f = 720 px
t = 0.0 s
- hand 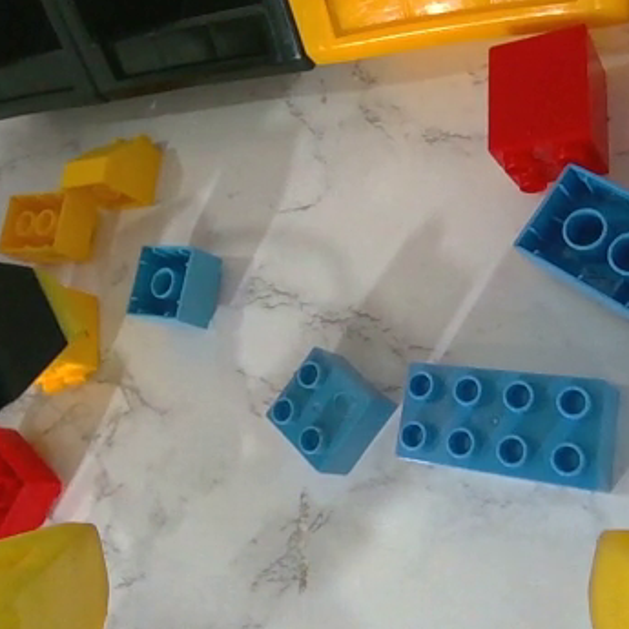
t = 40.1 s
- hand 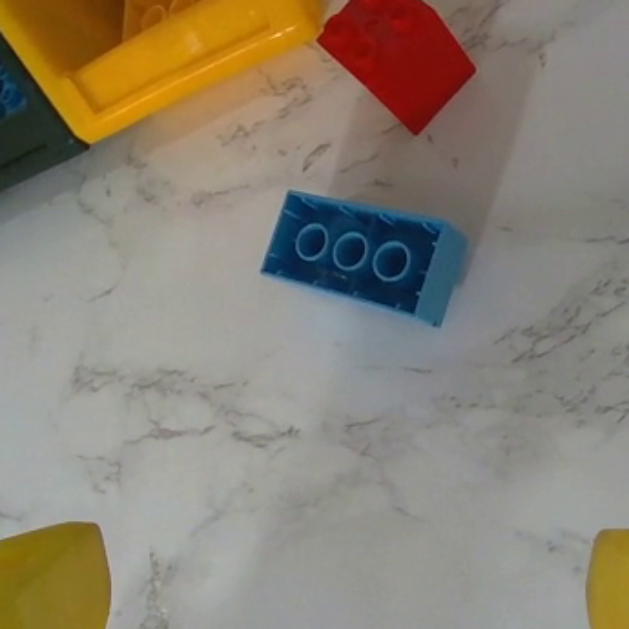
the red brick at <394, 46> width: 31 mm
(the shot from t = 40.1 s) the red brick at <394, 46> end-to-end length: 48 mm
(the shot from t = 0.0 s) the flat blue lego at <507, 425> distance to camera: 215 mm
